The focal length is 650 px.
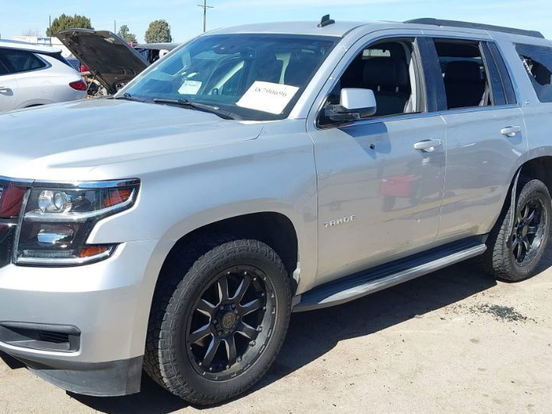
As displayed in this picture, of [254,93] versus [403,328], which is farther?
[403,328]

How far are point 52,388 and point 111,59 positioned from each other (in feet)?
24.1

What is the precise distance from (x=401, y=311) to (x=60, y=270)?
9.01 ft

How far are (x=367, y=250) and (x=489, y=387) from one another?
3.33 ft

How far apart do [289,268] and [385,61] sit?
1.70m

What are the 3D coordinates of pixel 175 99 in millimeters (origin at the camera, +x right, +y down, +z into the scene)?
(-606, -648, 3918)

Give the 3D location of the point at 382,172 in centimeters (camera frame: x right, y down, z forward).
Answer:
(61, -20, 376)

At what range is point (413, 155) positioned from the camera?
397 cm

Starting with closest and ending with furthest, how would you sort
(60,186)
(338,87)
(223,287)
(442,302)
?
(60,186) → (223,287) → (338,87) → (442,302)

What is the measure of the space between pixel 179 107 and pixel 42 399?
5.65 ft

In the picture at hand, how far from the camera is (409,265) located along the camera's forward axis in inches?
168

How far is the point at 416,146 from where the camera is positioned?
13.1ft

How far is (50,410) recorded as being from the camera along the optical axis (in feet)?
10.4

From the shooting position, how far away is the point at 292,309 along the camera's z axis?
11.7 feet

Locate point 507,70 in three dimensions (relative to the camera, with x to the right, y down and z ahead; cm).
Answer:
(175, -103, 499)

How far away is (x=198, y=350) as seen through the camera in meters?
3.26

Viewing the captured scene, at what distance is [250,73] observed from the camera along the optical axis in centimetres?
395

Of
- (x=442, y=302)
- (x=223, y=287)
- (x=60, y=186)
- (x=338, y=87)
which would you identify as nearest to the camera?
(x=60, y=186)

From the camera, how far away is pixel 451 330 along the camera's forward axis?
4.39 metres

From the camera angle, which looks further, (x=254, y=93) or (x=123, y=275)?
(x=254, y=93)

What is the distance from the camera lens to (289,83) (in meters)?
3.69

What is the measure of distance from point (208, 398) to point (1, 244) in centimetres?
123

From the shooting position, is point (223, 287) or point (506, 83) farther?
point (506, 83)
